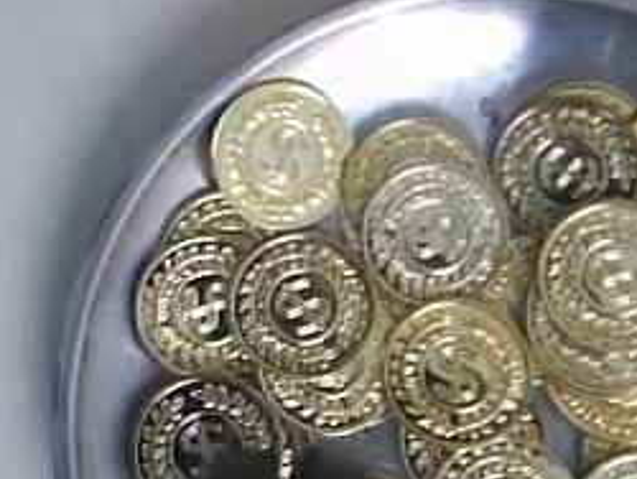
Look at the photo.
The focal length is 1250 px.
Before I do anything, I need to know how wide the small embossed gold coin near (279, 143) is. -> ~32 mm
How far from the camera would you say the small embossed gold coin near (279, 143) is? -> ~293 mm
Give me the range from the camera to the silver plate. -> ~297 mm
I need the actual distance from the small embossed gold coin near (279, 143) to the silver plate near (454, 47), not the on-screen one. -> ~48 mm
